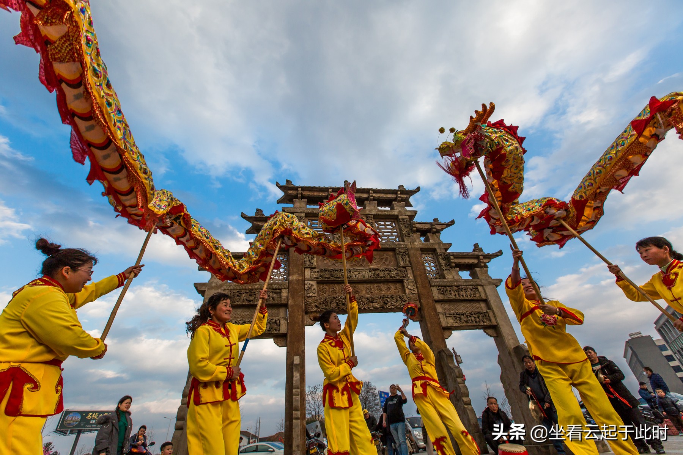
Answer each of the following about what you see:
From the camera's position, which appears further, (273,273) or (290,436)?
(273,273)

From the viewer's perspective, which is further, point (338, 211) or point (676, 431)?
point (676, 431)

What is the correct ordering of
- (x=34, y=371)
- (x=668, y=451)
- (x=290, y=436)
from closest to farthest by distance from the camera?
(x=34, y=371)
(x=668, y=451)
(x=290, y=436)

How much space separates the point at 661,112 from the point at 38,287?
18.3 ft

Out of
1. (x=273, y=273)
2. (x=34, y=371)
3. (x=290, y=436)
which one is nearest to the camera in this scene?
(x=34, y=371)

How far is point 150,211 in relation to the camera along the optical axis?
325 centimetres

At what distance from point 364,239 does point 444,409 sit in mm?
2618

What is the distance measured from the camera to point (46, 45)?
86.7 inches

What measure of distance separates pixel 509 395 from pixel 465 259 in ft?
12.1

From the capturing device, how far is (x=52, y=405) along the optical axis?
1665 millimetres

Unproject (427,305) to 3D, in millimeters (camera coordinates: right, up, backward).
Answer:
(2285, -2072, -8148)

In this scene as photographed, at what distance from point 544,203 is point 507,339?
519cm

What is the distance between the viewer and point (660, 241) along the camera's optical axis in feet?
10.0

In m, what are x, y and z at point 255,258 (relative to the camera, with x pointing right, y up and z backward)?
(-1.36, -0.49, -4.82)

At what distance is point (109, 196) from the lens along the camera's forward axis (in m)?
3.05

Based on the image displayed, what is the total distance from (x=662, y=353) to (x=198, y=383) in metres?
57.5

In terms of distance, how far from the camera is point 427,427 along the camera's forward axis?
155 inches

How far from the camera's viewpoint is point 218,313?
2.90 metres

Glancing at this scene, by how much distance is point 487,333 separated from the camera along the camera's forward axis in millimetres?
8219

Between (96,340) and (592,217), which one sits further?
(592,217)

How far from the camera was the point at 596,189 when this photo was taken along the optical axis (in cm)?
394

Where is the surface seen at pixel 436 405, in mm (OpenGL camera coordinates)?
(1252, -2352, -4020)

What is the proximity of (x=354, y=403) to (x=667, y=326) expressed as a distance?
48377 mm
